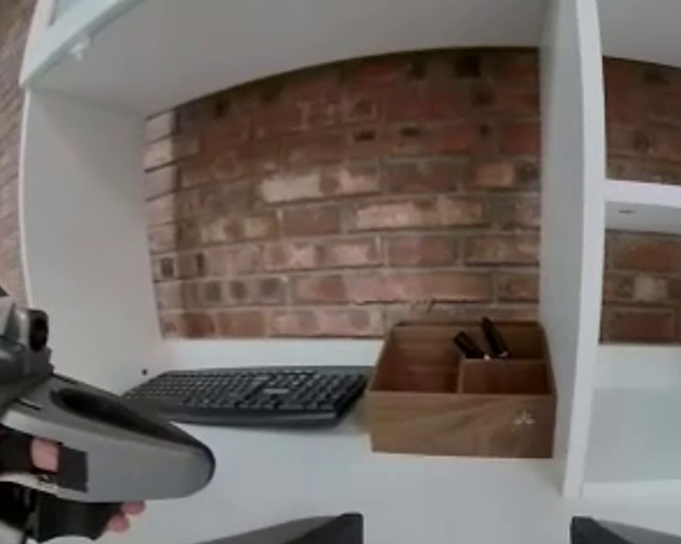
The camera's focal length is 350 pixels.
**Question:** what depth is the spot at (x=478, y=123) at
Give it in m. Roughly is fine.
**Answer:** It's 0.52 m away.

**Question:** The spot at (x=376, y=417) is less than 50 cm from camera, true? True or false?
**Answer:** true

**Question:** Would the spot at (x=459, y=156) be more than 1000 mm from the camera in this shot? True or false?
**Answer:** false

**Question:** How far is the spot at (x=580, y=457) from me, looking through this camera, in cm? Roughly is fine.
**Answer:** I'd estimate 20 cm.

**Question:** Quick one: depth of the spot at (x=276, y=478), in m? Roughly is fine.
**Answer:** I'd estimate 0.33 m.

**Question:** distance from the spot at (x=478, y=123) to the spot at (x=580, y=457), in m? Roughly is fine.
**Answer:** Best guess: 0.50 m.

